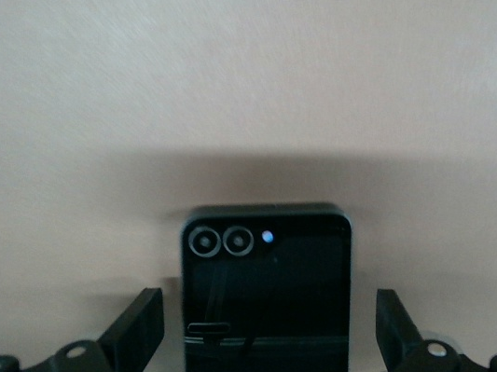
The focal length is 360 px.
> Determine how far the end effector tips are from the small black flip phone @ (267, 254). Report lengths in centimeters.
2.8
